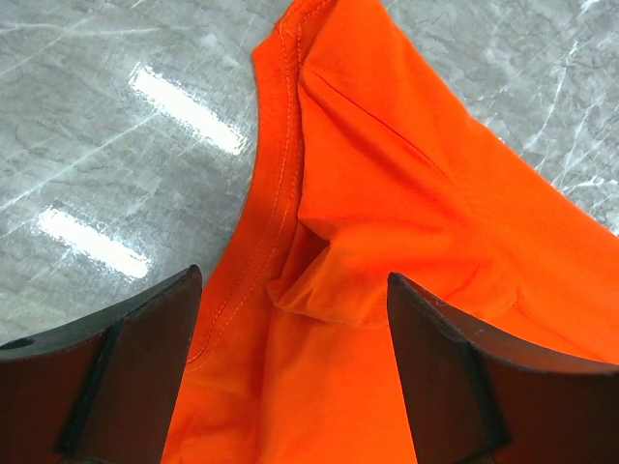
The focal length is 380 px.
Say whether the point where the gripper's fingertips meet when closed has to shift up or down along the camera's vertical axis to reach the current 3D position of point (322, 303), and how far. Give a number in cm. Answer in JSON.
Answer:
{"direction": "down", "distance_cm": 2.1}

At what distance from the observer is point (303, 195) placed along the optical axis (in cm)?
22.5

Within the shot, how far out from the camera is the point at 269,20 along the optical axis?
21.2 centimetres

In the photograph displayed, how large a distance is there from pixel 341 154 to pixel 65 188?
0.504 feet

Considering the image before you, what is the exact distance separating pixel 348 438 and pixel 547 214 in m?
0.223

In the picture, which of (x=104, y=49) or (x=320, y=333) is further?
(x=320, y=333)

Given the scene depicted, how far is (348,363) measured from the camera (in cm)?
26.2

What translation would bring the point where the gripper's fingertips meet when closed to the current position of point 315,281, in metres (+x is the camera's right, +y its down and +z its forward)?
(0.010, 0.008, 0.057)

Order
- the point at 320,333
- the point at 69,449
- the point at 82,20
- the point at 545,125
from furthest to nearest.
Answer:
the point at 545,125 → the point at 320,333 → the point at 82,20 → the point at 69,449

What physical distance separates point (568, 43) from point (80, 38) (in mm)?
315

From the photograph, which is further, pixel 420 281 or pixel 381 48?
pixel 420 281

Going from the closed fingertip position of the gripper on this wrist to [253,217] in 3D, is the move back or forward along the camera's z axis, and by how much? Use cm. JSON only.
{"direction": "forward", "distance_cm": 7.7}

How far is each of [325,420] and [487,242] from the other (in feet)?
0.560

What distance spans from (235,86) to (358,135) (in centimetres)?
7.6

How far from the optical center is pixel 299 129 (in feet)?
0.731

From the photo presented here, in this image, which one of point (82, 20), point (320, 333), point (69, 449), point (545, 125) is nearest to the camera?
point (69, 449)

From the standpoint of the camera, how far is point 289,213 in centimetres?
22.9

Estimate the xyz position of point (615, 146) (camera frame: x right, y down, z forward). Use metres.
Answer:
(0.245, -0.070, 0.299)

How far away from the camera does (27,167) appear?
19.2cm

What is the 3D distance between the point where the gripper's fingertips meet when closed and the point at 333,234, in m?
0.067

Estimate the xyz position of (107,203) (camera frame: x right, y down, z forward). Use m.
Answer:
(-0.109, -0.017, 0.205)

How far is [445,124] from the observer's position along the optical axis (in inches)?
9.53

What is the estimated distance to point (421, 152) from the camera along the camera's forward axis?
9.35 inches

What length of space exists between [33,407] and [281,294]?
0.156m

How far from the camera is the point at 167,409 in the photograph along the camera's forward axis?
4.60 inches

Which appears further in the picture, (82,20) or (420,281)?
(420,281)

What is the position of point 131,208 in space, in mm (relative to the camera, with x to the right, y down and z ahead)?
(-98, -15, 209)
